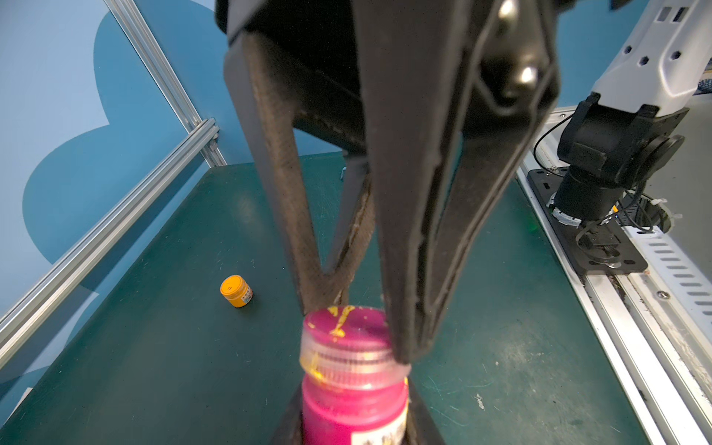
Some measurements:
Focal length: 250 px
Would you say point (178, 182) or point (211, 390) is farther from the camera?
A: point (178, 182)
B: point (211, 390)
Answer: A
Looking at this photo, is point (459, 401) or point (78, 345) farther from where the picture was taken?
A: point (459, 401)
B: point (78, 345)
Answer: B
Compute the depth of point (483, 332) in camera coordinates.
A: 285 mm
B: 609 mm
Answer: A
